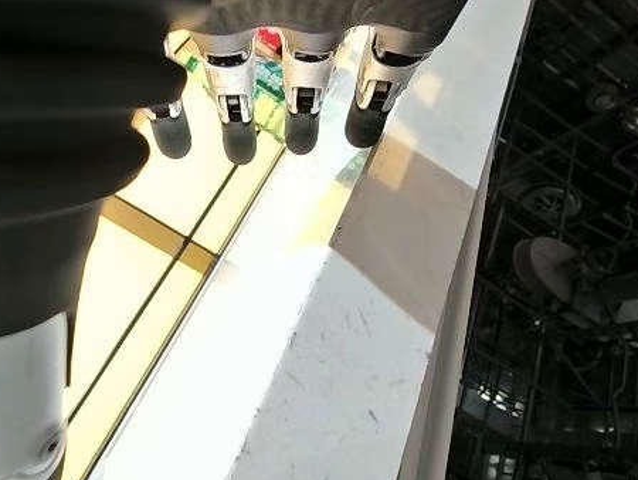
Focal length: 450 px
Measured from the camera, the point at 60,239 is 6 cm away.
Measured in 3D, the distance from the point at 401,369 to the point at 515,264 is 34 cm.
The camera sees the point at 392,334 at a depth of 12 cm.
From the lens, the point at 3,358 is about 6 cm away.
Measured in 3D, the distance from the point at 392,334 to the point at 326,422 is 3 cm.
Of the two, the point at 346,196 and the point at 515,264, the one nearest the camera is the point at 346,196.
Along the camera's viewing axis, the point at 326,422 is 10 cm out.
